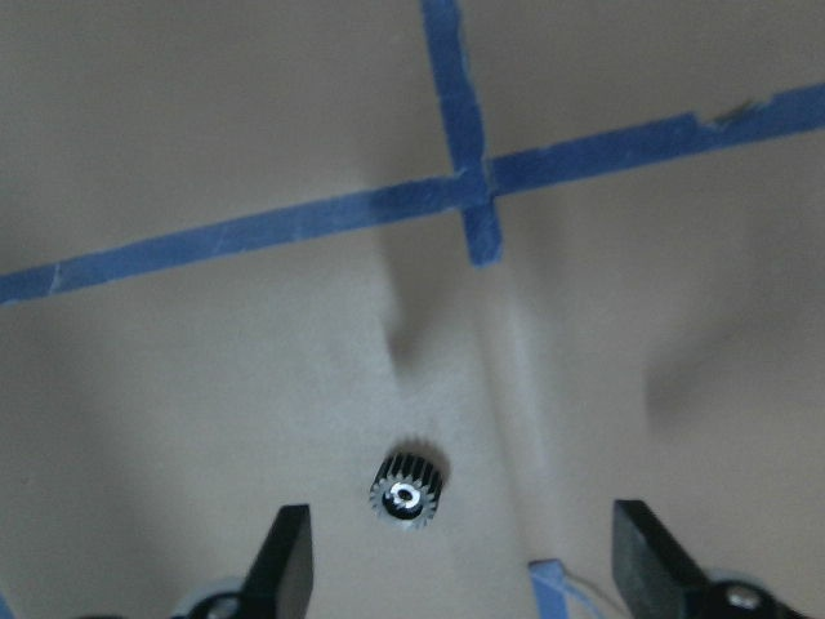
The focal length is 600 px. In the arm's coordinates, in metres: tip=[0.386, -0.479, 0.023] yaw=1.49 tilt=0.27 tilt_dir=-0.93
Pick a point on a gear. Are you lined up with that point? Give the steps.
Gear: at (409, 488)
Where the gripper would land: (472, 464)
Offset right in the picture ≈ -0.020 m
Offset up in the picture ≈ -0.006 m
Picture right, in the arm's axes = (cos(yaw), sin(yaw)) = (cos(1.49), sin(1.49)) = (0.081, 0.997)
Picture up, in the arm's axes = (-sin(yaw), cos(yaw)) = (-0.997, 0.081)
Move = offset right × picture right + offset up × picture up = -0.020 × (0.081, 0.997) + (-0.006) × (-0.997, 0.081) = (0.004, -0.020) m
Target = tip + move = (0.386, -0.479) + (0.004, -0.020) = (0.390, -0.499) m
Length of the move = √(0.004² + (-0.020)²) = 0.02040 m
Lined up (within 0.02 m)? 0.02040 ≥ 0.02, so no
